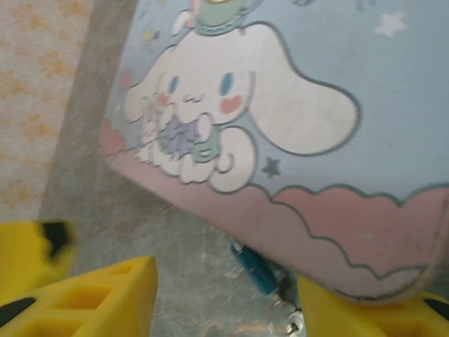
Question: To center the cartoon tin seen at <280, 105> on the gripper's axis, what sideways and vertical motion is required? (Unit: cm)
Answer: 1.5 centimetres right / 5.4 centimetres up.

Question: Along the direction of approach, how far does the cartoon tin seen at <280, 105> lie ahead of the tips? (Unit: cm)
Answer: 0.7 centimetres.

